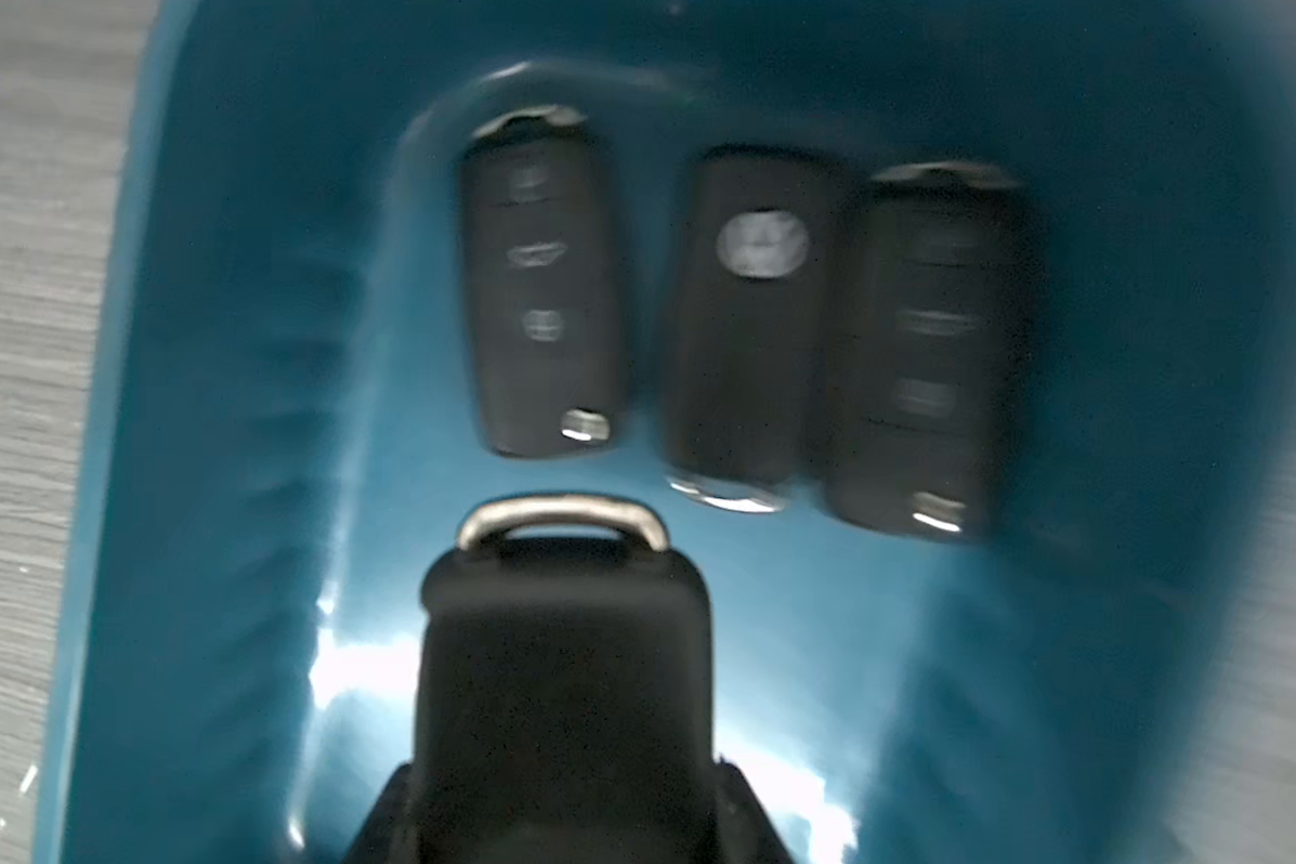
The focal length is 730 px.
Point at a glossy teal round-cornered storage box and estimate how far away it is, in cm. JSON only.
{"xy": [210, 781], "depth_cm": 15.4}
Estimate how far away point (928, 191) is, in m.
0.13
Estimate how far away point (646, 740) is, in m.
0.07
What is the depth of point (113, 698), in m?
0.12
